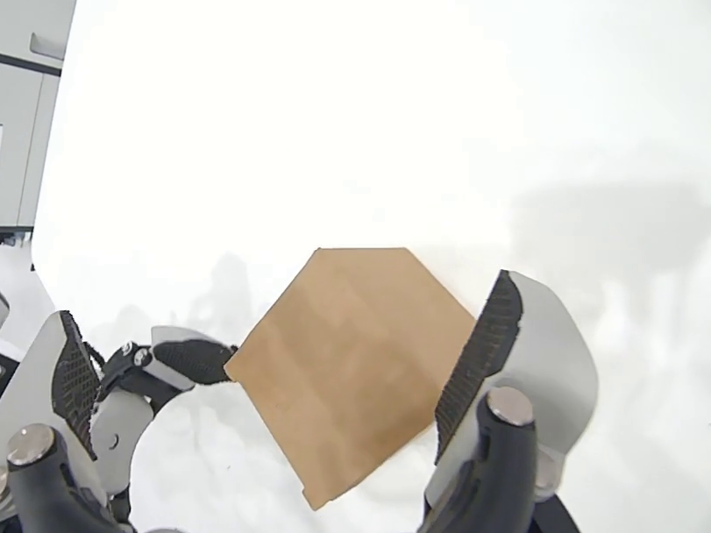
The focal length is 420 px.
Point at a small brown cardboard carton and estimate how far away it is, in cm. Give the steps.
Pixel: (347, 365)
Opposite edges: (281, 296), (415, 436)
Size in pixels = √((415 − 281)² + (436 − 296)²) = 194 px
Actual size ≈ 7.9 cm
Distance = focal length × actual size / size in pixels = 420 × 7.9 / 194 = 17.1 cm
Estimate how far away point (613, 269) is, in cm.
17.2
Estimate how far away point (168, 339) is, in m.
0.223
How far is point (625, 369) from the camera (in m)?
0.172
